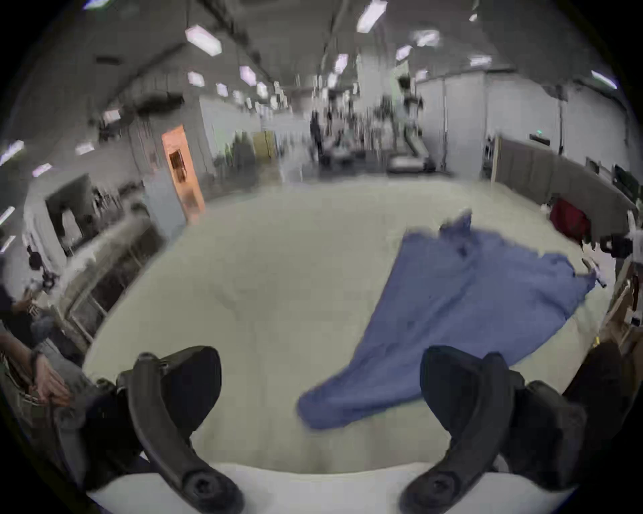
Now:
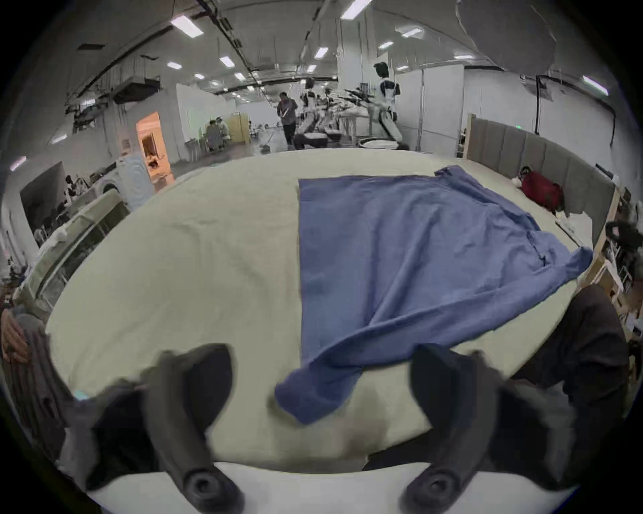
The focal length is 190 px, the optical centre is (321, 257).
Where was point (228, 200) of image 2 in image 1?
[263, 261]
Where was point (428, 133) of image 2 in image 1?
[453, 147]
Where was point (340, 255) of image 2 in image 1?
[371, 351]
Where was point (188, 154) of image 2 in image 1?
[215, 170]
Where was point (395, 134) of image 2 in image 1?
[420, 150]
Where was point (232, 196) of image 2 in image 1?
[267, 255]
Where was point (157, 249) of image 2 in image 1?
[202, 316]
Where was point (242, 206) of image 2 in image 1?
[279, 274]
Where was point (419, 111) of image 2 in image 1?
[442, 123]
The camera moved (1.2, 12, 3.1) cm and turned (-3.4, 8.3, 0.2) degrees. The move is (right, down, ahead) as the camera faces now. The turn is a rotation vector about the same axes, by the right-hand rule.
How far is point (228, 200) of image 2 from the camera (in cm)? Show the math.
Same point in image 1: (263, 261)
Lens distortion: too large to triangulate
Depth by eye ≈ 40.3 cm
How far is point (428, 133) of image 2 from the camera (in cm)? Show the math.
Same point in image 1: (453, 147)
Lens distortion: too large to triangulate
Depth by eye ≈ 253.6 cm
